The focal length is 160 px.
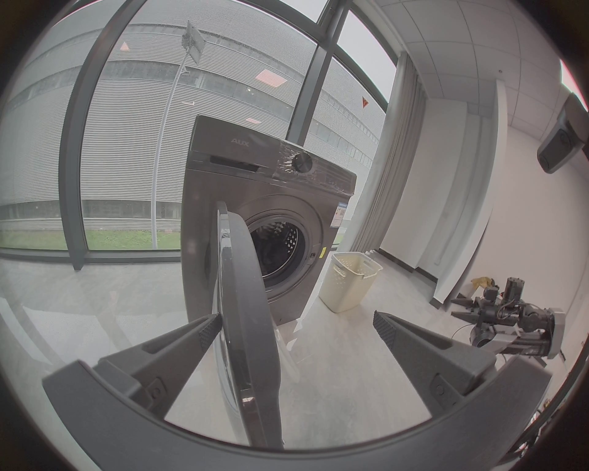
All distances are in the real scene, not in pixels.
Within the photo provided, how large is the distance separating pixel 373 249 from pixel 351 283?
6.363 ft

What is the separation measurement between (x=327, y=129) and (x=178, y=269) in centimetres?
159.0

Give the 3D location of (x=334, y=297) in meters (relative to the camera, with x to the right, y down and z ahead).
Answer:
(0.269, 0.416, 0.992)

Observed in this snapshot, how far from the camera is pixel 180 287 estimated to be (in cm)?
80.3

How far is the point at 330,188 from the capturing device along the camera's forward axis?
0.535m

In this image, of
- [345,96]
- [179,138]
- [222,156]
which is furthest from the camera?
[345,96]

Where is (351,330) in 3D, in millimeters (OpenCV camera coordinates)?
(368, 614, 888)

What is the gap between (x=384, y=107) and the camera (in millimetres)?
1470

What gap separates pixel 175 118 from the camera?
0.668 metres

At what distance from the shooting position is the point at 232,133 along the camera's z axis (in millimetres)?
308

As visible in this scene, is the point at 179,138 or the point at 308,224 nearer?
the point at 308,224

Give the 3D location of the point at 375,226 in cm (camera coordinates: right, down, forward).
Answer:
(112.5, -10.6, 206.0)

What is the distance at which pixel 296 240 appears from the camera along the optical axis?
2.183ft

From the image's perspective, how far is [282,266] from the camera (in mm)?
707

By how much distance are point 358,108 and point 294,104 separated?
782 millimetres

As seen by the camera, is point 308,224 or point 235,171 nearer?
point 235,171

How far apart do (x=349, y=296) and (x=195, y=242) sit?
92.9cm

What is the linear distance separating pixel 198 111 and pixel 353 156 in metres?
1.450

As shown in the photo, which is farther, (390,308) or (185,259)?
(390,308)

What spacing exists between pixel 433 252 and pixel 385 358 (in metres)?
2.230

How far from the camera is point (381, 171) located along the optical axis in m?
1.574

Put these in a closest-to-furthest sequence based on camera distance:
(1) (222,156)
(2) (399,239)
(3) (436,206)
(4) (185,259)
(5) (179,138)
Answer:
1. (1) (222,156)
2. (4) (185,259)
3. (5) (179,138)
4. (3) (436,206)
5. (2) (399,239)

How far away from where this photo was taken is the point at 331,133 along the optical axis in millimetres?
1237
